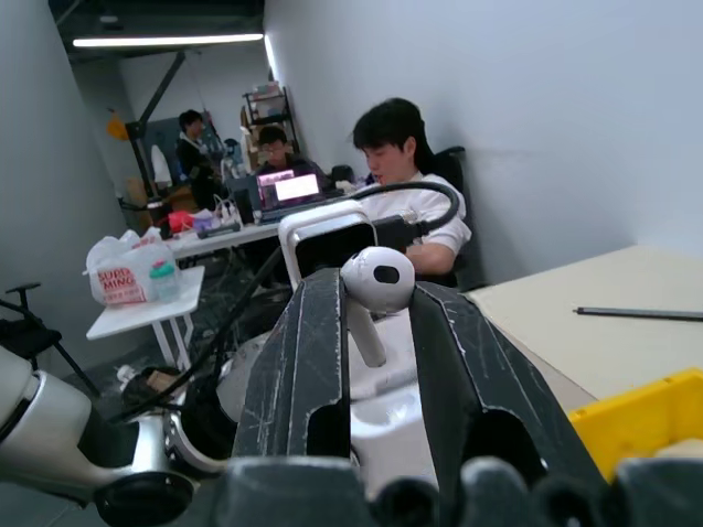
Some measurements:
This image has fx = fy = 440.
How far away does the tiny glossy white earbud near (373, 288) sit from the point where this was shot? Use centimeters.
9.9 centimeters
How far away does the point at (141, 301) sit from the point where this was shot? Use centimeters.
156.4 centimeters
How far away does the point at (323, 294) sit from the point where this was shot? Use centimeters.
8.1 centimeters
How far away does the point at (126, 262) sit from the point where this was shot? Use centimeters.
148.5 centimeters
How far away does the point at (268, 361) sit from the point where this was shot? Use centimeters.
6.7 centimeters
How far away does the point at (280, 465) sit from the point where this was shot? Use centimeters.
4.7 centimeters
